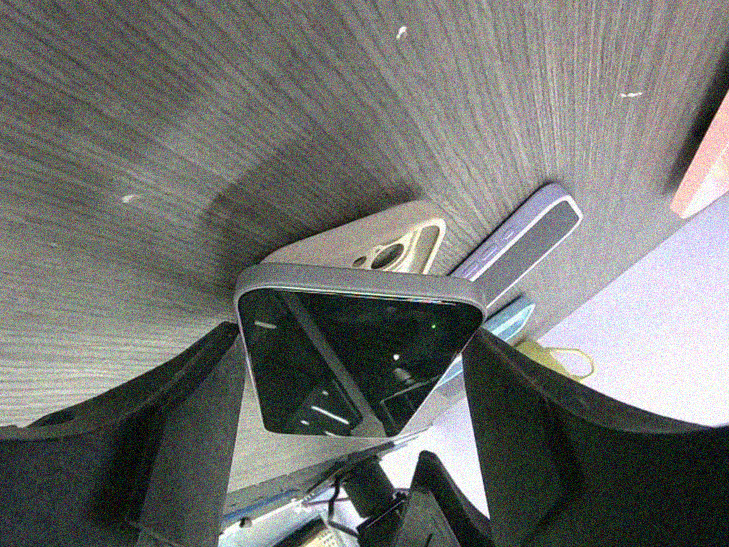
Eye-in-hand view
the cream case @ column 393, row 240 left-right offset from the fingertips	Right: 1.4 centimetres.
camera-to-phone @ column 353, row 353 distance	14.2 centimetres.
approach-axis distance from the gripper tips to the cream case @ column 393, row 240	3.3 centimetres.
